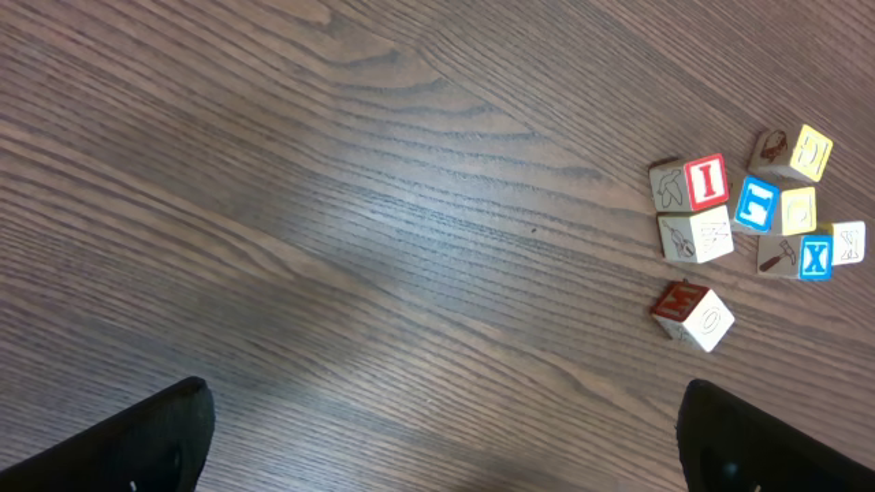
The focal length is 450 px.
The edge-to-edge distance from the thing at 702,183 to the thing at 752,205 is 1 cm.
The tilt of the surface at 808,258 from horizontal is 5 deg.
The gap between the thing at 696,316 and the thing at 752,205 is 4 cm.
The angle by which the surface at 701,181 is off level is 2 deg.
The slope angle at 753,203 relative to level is 2 deg.
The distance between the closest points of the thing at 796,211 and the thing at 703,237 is 4 cm.
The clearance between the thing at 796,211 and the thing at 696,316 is 6 cm.
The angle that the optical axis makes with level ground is 74 deg.
